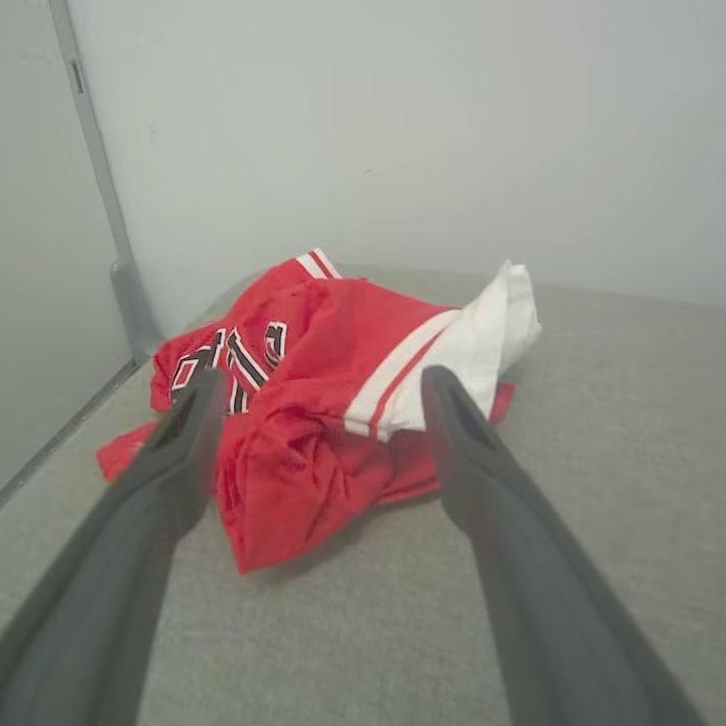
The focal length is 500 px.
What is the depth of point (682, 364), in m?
0.307
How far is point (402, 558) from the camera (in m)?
0.216
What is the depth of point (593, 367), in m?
0.310
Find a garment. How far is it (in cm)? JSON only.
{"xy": [324, 344], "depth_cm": 23.2}
